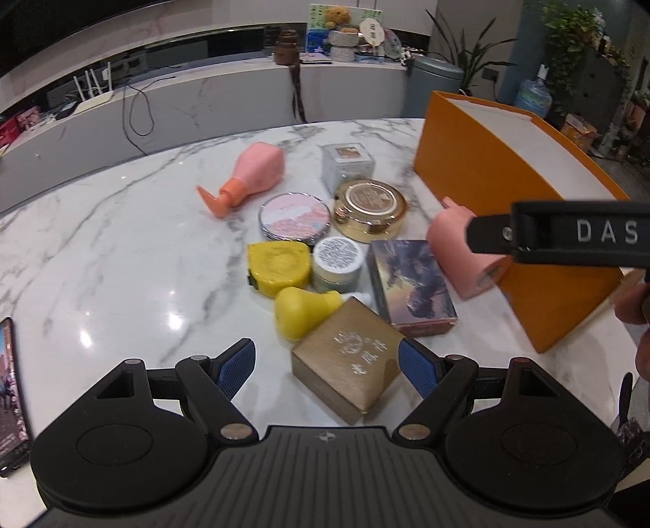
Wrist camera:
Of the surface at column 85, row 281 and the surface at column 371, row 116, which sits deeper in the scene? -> Depth comparison of the surface at column 85, row 281 and the surface at column 371, row 116: the farther is the surface at column 371, row 116.
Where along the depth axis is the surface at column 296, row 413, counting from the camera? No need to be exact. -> The surface at column 296, row 413 has a depth from the camera of 0.19 meters.
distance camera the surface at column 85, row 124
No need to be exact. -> The distance between the lens and the surface at column 85, row 124 is 0.89 meters.
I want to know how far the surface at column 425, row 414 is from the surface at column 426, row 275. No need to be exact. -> The direct distance between the surface at column 425, row 414 and the surface at column 426, row 275 works out to 0.19 meters.
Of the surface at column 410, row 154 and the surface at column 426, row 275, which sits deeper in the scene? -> Out of the surface at column 410, row 154 and the surface at column 426, row 275, the one further from the camera is the surface at column 410, row 154.
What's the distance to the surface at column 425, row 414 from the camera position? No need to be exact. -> The camera is separated from the surface at column 425, row 414 by 0.07 meters.
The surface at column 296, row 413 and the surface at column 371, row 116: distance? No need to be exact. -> The real-world distance between the surface at column 296, row 413 and the surface at column 371, row 116 is approximately 1.50 meters.
